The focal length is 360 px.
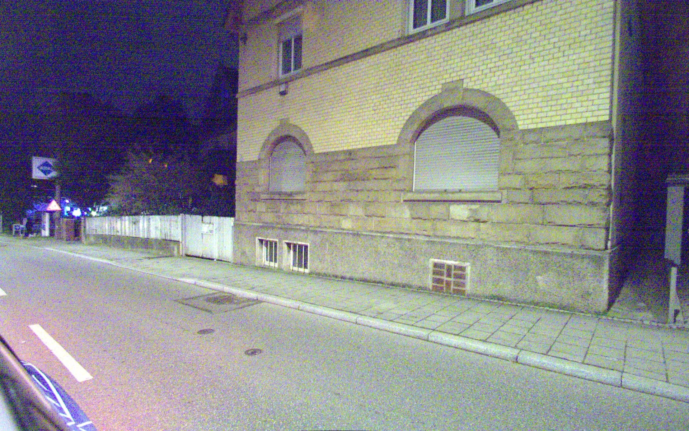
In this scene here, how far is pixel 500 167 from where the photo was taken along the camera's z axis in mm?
6053

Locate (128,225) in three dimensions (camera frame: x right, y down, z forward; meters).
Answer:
(-9.93, 0.51, 16.85)

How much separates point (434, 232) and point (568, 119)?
269 cm

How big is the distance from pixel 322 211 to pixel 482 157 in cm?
379

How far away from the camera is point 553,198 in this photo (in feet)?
17.5

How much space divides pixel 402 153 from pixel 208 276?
5.58 m

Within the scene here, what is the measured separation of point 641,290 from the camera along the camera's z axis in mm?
6252

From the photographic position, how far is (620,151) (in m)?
5.14

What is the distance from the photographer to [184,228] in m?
13.2

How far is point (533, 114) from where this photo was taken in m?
5.59

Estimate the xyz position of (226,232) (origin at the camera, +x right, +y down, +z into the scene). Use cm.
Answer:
(-358, 55, 1141)

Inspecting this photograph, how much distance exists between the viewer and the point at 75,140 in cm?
2809

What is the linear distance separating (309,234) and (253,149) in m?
3.33

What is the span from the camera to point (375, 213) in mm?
7535

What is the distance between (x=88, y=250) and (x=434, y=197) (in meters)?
17.3

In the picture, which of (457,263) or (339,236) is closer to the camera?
(457,263)

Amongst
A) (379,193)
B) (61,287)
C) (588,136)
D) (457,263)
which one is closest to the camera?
(588,136)

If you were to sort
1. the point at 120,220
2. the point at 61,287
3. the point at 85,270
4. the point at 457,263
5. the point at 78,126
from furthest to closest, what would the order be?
the point at 78,126 > the point at 120,220 > the point at 85,270 > the point at 61,287 > the point at 457,263

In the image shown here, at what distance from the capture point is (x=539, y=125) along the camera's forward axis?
551 centimetres

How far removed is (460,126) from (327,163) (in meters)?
3.12

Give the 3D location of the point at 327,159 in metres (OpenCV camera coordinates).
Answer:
(-0.27, -1.25, 8.40)

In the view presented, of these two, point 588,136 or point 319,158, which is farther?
point 319,158

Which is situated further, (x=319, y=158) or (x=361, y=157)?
(x=319, y=158)
